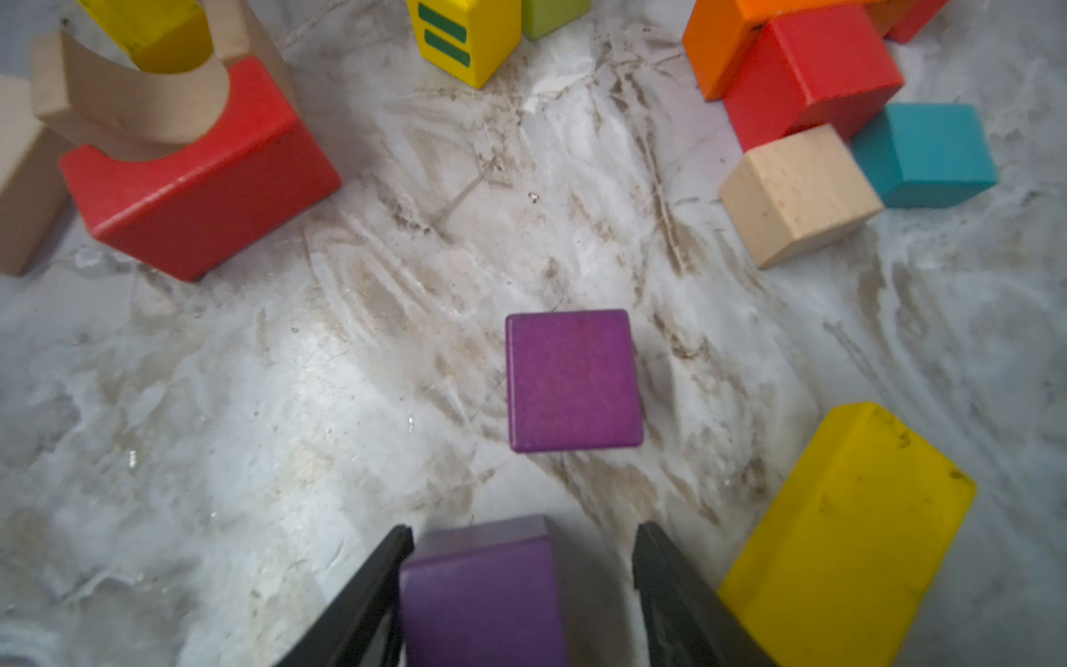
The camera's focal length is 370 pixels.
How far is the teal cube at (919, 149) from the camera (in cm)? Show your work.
True size ≈ 3.4 cm
Edge pixels: (904, 103), (940, 208)
Size in pixels = sqrt((940 - 904)^2 + (208 - 103)^2) = 111 px
Depth = focal length * true size / size in pixels = 370 * 3.4 / 111 = 11.3 cm
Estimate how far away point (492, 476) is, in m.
0.105
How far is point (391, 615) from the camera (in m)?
0.065
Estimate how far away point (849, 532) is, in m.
0.088
